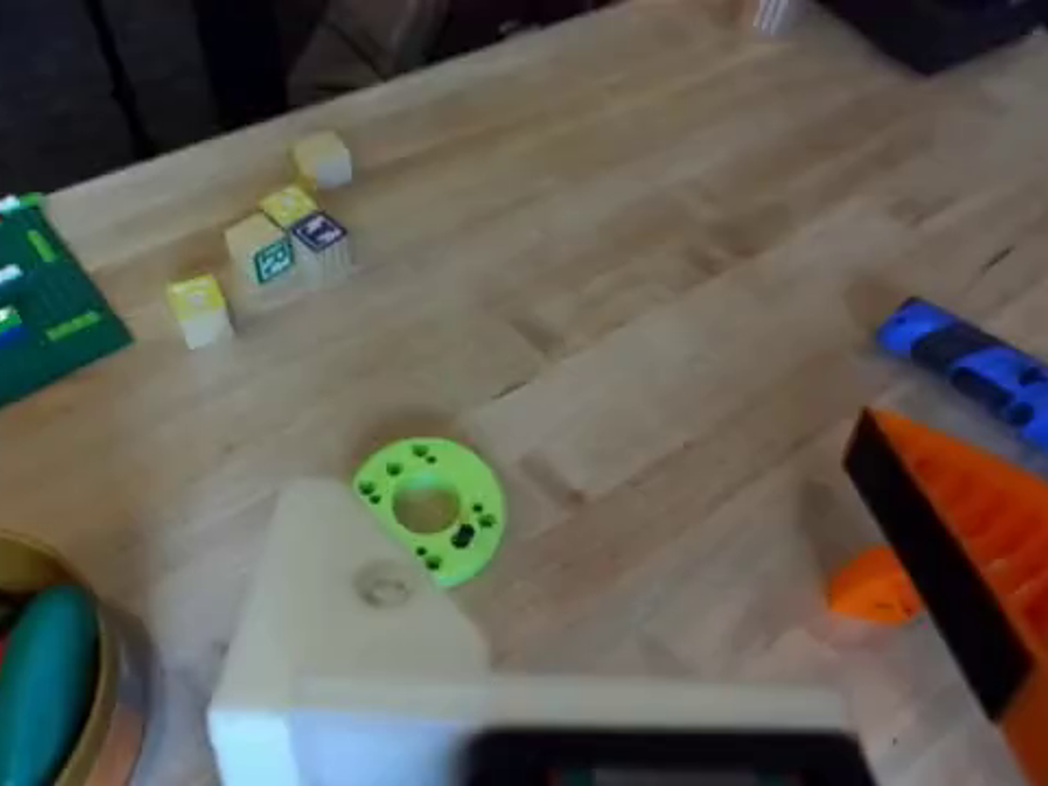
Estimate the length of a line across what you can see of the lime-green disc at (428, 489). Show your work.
Physical span ≈ 9.0 cm
Opposite edges: (384, 445), (492, 553)
Apparent span = √((492 − 384)² + (553 − 445)²) = 153 px
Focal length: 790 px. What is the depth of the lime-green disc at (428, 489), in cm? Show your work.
Distance from the camera = focal length × physical span / apparent span = 790 × 9.0 / 153 = 46.5 cm
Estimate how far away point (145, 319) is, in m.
0.54
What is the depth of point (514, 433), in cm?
50.6
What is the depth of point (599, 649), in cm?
43.2
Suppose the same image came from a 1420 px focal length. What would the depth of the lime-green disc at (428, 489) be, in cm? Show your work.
Distance from the camera = focal length × physical span / apparent span = 1420 × 9.0 / 153 = 83.5 cm
